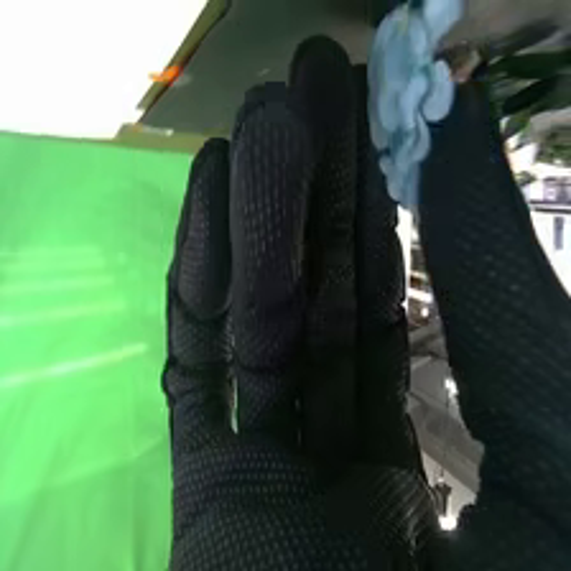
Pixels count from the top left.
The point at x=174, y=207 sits 1105 mm from the camera.
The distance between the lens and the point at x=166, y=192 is 1083 mm.
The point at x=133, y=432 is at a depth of 1082 mm.
